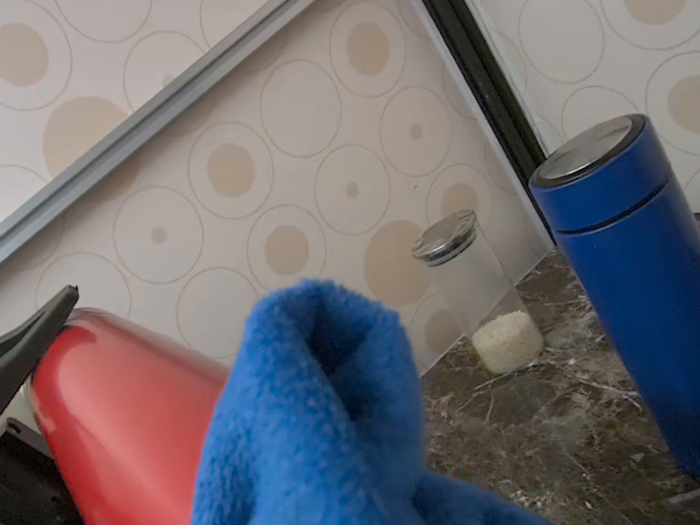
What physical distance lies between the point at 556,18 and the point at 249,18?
33.4 centimetres

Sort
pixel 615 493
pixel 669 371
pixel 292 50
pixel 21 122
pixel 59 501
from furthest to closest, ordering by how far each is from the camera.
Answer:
pixel 292 50, pixel 21 122, pixel 615 493, pixel 669 371, pixel 59 501

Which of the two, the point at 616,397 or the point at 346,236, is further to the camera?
the point at 346,236

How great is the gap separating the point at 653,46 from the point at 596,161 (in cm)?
37.2

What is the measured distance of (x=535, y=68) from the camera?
2.474 ft

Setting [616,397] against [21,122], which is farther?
[21,122]

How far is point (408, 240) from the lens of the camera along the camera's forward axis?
0.77m

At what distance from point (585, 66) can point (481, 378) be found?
1.117 feet

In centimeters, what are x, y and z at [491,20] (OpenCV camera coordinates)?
(16.0, -26.3, 75.8)

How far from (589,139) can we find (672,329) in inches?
4.40

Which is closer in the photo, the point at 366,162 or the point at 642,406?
the point at 642,406

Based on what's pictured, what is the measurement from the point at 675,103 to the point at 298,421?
0.68 m

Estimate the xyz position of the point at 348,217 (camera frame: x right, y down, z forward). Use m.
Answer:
(-0.008, -0.049, 0.738)

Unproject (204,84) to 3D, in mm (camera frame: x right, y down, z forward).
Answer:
(-165, -179, 633)

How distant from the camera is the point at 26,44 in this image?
1.903 feet

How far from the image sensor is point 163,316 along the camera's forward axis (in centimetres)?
63.9

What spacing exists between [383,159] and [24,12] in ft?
1.43

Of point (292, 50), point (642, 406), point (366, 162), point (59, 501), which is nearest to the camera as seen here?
point (59, 501)

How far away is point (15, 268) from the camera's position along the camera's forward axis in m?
0.57

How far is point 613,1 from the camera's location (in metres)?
0.64

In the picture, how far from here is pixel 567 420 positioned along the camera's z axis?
20.09 inches

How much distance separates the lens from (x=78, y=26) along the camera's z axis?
0.60 m

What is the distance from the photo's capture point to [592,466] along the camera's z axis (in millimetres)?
455
